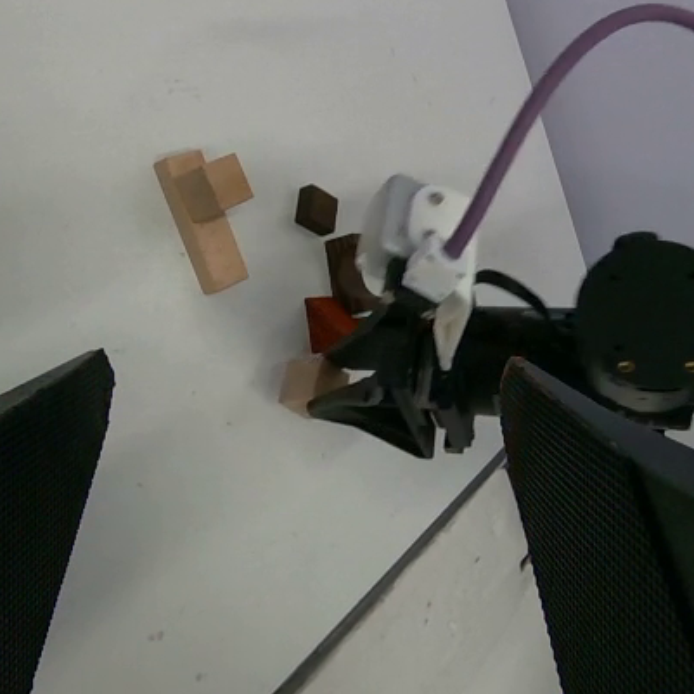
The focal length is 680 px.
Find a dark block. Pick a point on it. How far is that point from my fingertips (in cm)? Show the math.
Where the fingertips would meet: pixel (301, 365), depth ≈ 14.9 cm
Dark block: pixel (317, 210), depth ≈ 51.0 cm
Forward = object depth - fingertip depth = 51.0 - 14.9 = 36.1 cm
Right of the fingertips ≈ -0.2 cm
Down from the fingertips ≈ -7.4 cm
Total distance = √(forward² + right² + down²) = √(36.1² + (-0.2)² + (-7.4)²) = 36.9 cm
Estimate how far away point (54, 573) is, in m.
0.120
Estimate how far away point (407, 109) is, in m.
0.645
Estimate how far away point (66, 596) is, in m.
0.346
